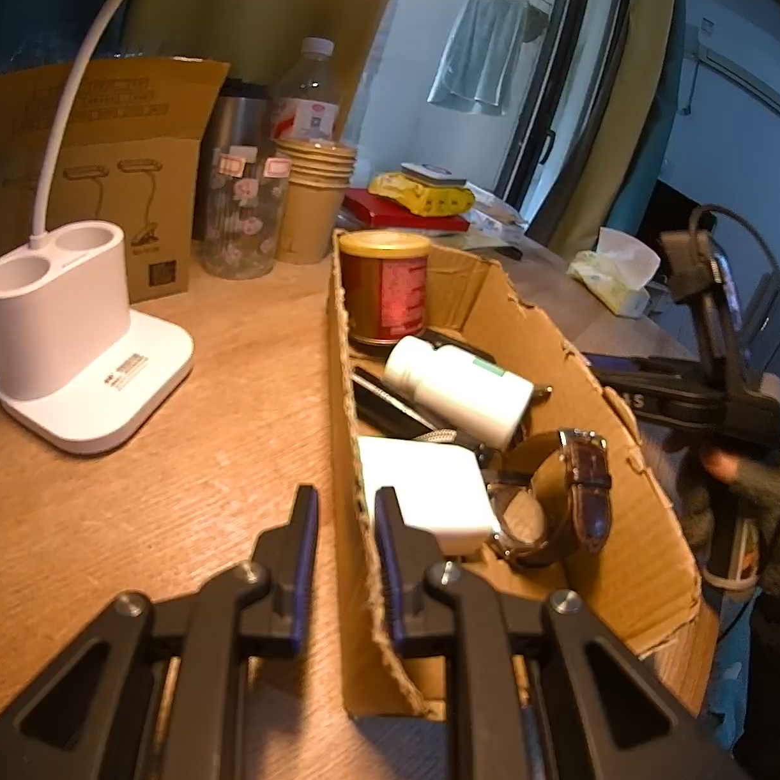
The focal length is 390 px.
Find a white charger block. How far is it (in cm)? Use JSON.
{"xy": [425, 494], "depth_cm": 14.2}
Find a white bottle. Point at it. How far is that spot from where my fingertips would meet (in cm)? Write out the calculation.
Where the fingertips would meet: pixel (341, 502), depth ≈ 13.1 cm
White bottle: pixel (463, 385), depth ≈ 19.1 cm
Forward = object depth − fingertip depth = 19.1 − 13.1 = 6.0 cm
Right of the fingertips ≈ 6.1 cm
Down from the fingertips ≈ -4.2 cm
Distance = √(forward² + right² + down²) = √(6.0² + 6.1² + (-4.2)²) = 9.5 cm
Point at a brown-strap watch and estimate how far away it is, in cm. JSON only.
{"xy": [568, 494], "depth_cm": 12.2}
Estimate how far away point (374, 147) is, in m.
2.115
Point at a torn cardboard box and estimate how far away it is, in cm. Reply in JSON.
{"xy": [626, 500], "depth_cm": 13.2}
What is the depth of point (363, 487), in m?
0.112
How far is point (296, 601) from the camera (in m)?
0.073
